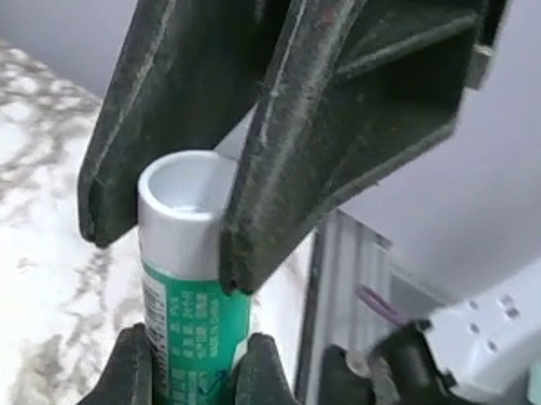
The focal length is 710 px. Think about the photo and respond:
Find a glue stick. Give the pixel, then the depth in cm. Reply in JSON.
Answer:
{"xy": [190, 306], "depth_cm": 11.6}

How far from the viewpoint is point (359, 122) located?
14.3 cm

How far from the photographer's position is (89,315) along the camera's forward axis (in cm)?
55.5

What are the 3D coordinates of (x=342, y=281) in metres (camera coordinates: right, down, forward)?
(0.078, 0.086, 0.770)

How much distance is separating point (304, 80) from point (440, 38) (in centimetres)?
4.7

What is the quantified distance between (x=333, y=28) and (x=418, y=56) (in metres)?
0.047

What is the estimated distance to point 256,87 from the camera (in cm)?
15.2

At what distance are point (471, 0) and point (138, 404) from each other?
10.1 cm

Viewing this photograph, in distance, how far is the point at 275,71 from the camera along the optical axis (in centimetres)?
10.9

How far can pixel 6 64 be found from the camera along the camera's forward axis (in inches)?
27.63

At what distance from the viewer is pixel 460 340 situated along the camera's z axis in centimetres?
50.4

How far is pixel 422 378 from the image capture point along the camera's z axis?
51.3 centimetres

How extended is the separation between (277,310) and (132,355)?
569mm

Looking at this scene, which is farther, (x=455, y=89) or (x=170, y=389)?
(x=455, y=89)

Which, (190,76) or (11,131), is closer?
(190,76)

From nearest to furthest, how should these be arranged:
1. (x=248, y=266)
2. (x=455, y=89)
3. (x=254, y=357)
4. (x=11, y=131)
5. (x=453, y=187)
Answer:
(x=248, y=266), (x=254, y=357), (x=455, y=89), (x=11, y=131), (x=453, y=187)

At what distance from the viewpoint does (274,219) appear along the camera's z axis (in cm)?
10.8

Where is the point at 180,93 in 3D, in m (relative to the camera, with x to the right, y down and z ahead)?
(-0.015, -0.018, 0.121)
